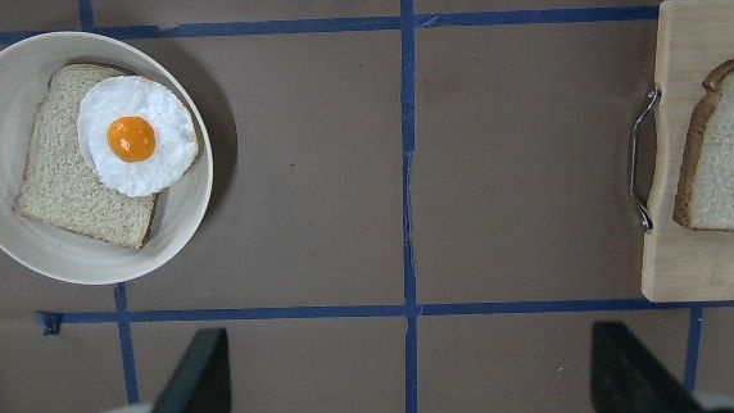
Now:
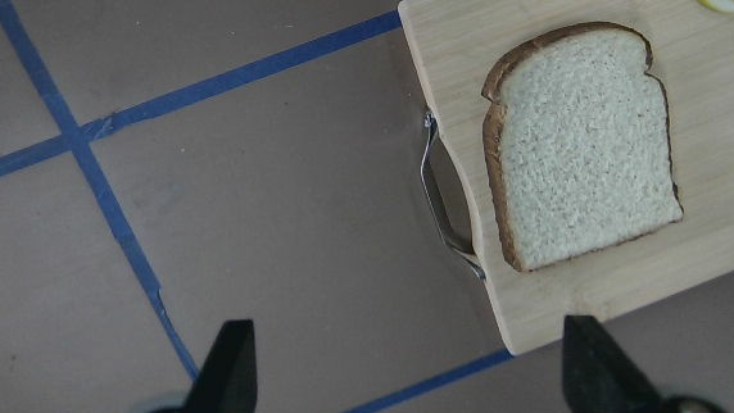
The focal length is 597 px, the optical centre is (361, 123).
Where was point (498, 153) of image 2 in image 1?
[704, 128]
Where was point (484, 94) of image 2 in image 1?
[705, 83]
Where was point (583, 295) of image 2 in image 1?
[720, 271]
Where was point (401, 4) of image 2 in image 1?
[665, 2]
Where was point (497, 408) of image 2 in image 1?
hidden
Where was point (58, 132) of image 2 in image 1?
[399, 14]
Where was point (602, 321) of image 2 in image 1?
[728, 301]
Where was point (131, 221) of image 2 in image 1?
[417, 94]
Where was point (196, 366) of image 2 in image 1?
[411, 220]
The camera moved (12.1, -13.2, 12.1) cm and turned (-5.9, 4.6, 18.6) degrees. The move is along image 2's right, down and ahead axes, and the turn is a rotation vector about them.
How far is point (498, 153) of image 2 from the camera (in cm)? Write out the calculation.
Match in image 1: (704, 128)
Lens distortion: small
Corrected for the turn = (704, 128) rotated by (5.9, -4.6, -18.6) degrees = (622, -31)
Shift in y = -31 - 153 = -184 px
Pixels from centre = -31 - 123 = -154 px
Depth = (focal length × move down - pixels from centre × move ahead) / shift = (597 × (-13.2) - (-154) × 12.1) / (-184) = (-7880.4 - (-1863.4)) / (-184) = -6017 / (-184) = 32.7 cm
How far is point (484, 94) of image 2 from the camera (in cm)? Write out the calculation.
Match in image 1: (705, 83)
Lens distortion: small
Corrected for the turn = (705, 83) rotated by (5.9, -4.6, -18.6) degrees = (612, -74)
Shift in y = -74 - 94 = -168 px
Pixels from centre = -74 - 123 = -197 px
Depth = (focal length × move down - pixels from centre × move ahead) / shift = (597 × (-13.2) - (-197) × 12.1) / (-168) = (-7880.4 - (-2383.7)) / (-168) = -5496.7 / (-168) = 32.7 cm
